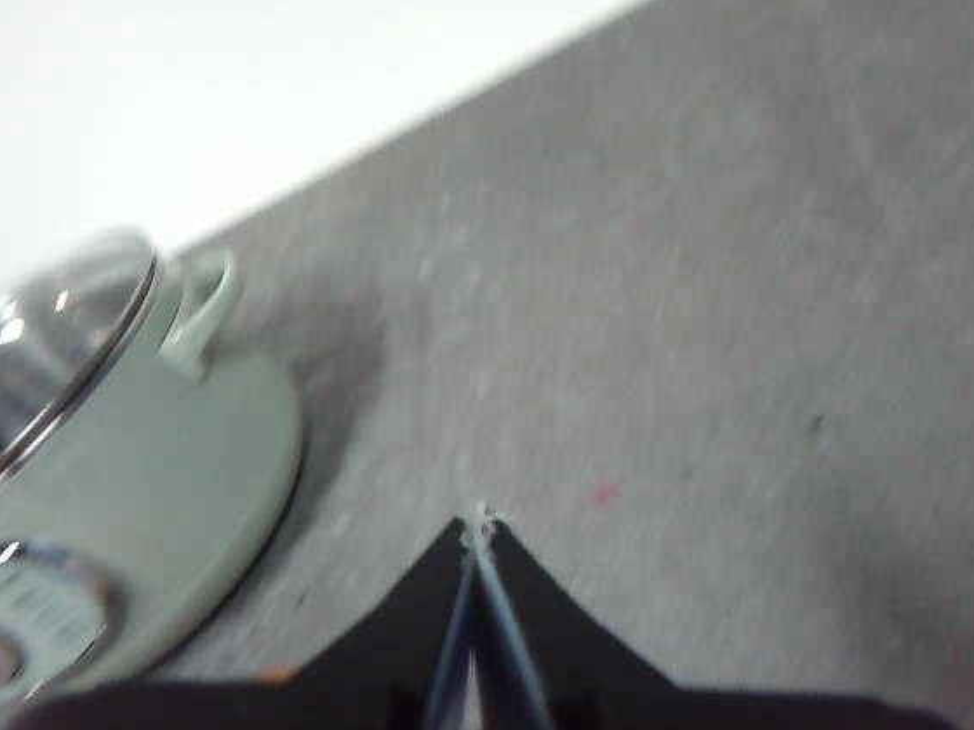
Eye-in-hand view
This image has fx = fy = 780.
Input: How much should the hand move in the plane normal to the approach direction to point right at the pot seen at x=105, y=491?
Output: 16.4 cm left and 9.6 cm down
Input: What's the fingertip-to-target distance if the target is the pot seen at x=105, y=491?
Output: 26.8 cm
